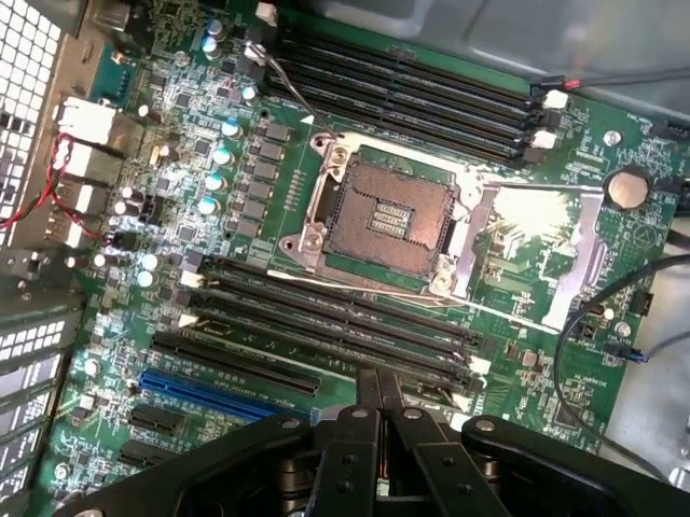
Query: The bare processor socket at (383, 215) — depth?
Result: 8.7 inches
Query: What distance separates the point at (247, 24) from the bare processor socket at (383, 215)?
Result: 4.9 inches
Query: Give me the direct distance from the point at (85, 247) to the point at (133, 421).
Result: 3.7 inches
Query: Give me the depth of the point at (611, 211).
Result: 8.7 inches
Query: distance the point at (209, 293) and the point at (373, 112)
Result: 4.9 inches
